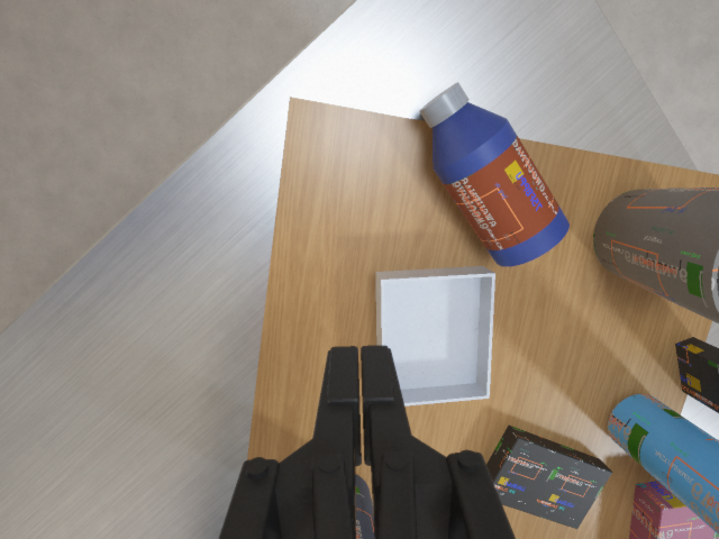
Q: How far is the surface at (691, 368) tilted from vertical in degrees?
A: 0°
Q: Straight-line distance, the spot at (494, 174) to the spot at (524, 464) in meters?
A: 0.25 meters
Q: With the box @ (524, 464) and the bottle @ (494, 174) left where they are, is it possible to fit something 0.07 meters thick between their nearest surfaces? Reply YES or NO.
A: YES
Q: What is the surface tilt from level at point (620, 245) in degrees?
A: 86°
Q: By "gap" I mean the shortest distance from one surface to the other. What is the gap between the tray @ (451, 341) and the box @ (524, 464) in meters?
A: 0.05 meters
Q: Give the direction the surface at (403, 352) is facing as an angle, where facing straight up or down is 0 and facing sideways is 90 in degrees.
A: 0°
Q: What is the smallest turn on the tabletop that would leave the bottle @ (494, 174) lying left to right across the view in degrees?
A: 53°
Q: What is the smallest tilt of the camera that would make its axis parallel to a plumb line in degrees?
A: 15°
